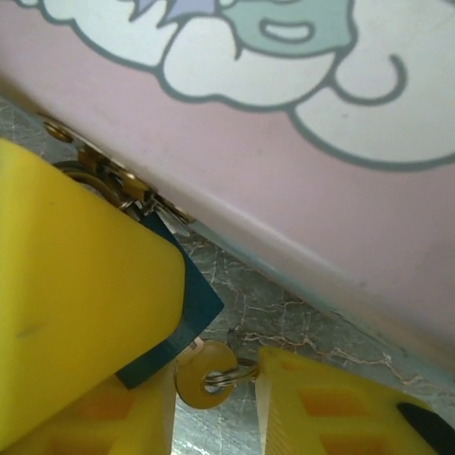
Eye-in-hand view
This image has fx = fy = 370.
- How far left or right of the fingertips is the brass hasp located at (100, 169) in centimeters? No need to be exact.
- 2 centimetres to the left
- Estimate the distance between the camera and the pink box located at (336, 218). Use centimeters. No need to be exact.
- 4 centimetres
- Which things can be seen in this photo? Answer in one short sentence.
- A pink box with a cartoon cloud design, a brass-coloured latch, a dark padlock, a key on a ring, yellow gripper fingers and a scuffed grey surface.
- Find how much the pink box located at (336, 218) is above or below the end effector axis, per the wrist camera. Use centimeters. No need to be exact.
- 6 centimetres up
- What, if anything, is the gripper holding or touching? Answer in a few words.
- Apparently a key on a ring
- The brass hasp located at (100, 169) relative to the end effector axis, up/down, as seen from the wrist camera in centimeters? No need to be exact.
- 5 centimetres up
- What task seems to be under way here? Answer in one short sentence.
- The gripper seems to be using a key to lock or unlock a padlock on a pink box.
